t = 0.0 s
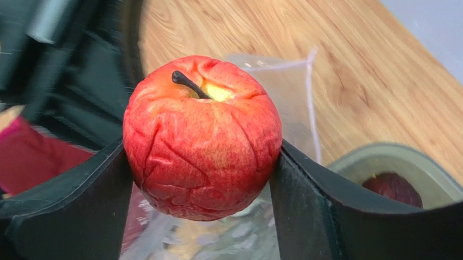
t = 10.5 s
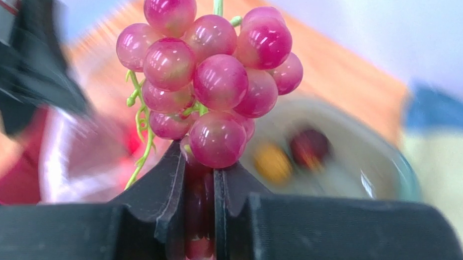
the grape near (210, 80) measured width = 1.9cm
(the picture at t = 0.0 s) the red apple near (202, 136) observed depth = 10.9cm
